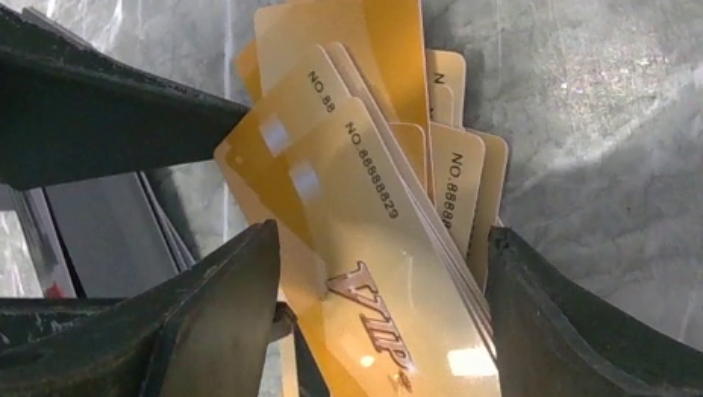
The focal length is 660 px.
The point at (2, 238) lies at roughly 33.7 centimeters from the camera.
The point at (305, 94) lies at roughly 16.2 centimeters from the camera.
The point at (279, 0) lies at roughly 18.1 centimeters from the camera.
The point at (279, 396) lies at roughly 21.9 centimeters from the camera.
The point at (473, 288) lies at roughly 14.9 centimeters from the camera.
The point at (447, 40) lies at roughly 14.9 centimeters from the camera.
